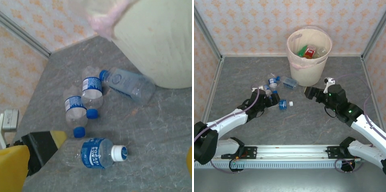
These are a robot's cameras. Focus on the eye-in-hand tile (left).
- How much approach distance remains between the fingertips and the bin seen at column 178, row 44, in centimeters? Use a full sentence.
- Ignoring sideways offset, the bin seen at column 178, row 44 is ahead of the fingertips along the gripper's axis by 16.3 cm.
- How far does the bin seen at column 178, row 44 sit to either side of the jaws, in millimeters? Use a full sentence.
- The lateral move that lines the hand up with the bin seen at column 178, row 44 is 101 mm right.
